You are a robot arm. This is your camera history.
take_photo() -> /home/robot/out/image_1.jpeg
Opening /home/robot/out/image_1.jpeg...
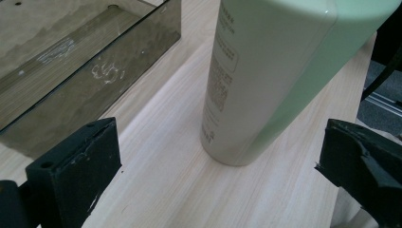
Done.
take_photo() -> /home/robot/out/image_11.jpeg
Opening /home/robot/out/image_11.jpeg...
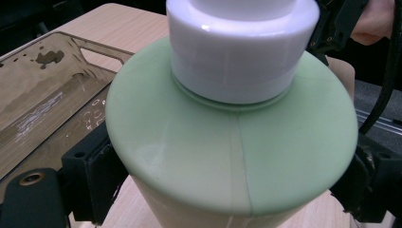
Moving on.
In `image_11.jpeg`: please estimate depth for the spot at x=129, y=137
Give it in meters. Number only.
0.061

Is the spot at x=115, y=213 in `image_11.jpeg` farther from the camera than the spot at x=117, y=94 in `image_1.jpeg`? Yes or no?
No

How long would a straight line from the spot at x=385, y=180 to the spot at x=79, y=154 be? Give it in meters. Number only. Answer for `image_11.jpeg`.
0.098

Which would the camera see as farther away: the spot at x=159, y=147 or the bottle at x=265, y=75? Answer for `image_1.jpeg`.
spot at x=159, y=147

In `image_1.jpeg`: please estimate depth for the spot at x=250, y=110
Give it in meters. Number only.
0.139

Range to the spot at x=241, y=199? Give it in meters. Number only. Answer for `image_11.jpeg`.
0.051

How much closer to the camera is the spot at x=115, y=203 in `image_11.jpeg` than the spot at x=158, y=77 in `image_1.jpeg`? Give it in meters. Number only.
0.071

